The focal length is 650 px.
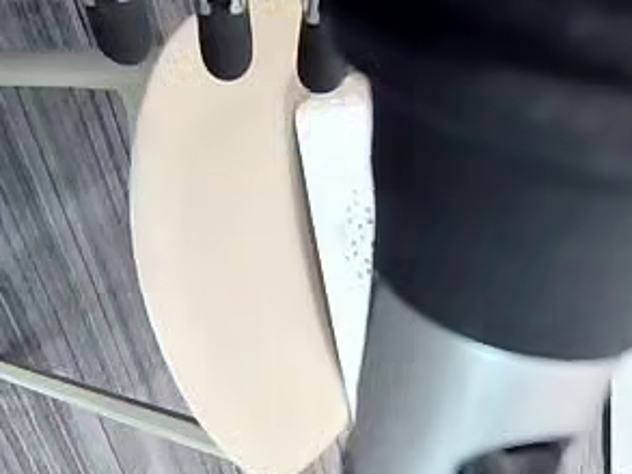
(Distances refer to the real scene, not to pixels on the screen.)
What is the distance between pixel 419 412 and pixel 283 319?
1.241 ft

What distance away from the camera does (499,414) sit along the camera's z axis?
65mm

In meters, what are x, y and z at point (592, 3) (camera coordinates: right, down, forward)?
(0.019, -0.016, 0.046)

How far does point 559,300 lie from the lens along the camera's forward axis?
0.059 meters

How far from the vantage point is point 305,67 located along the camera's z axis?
170mm

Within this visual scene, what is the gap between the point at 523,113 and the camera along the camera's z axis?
0.163 feet

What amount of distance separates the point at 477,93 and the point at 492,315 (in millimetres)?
21

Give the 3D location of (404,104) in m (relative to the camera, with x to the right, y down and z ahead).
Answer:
(0.008, -0.012, 0.056)

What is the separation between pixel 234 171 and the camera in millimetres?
383

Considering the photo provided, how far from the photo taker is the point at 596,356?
6.4 cm

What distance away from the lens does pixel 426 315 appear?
0.205 feet

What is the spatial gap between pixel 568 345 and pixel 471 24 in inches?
1.22

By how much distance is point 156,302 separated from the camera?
35.5cm

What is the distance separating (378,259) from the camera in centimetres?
6.8

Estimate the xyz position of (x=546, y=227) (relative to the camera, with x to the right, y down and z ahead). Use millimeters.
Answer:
(19, -1, 55)
